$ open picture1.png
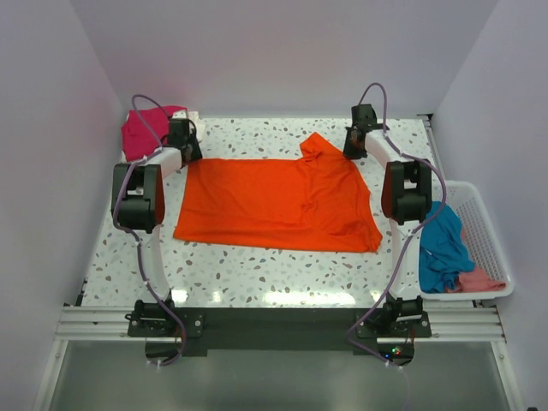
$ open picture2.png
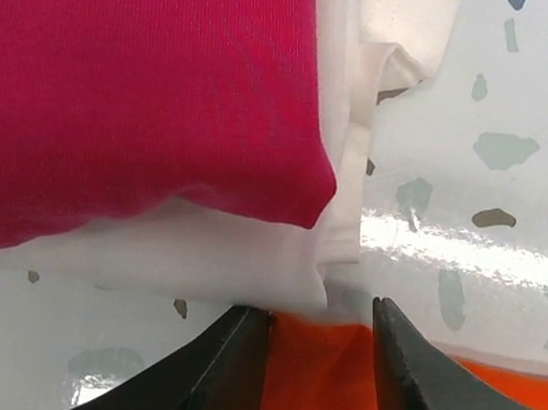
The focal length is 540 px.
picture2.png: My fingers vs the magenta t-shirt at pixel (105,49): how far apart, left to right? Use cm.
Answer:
3.3 centimetres to the left
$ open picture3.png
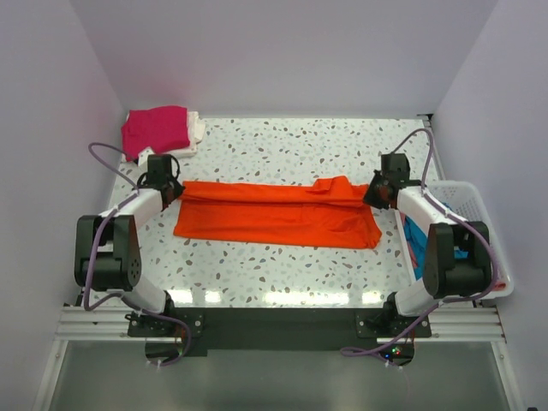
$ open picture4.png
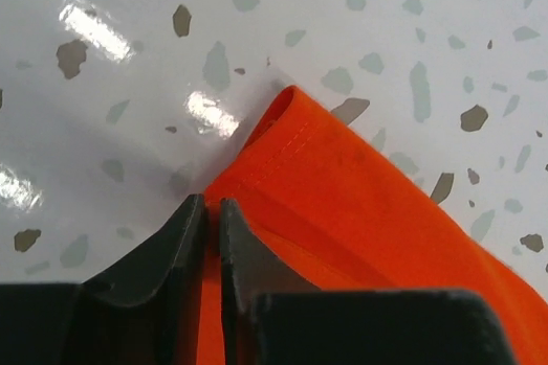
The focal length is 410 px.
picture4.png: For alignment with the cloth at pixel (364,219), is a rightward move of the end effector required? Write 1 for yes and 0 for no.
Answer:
1
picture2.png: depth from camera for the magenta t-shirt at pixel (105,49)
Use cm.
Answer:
9.0 centimetres
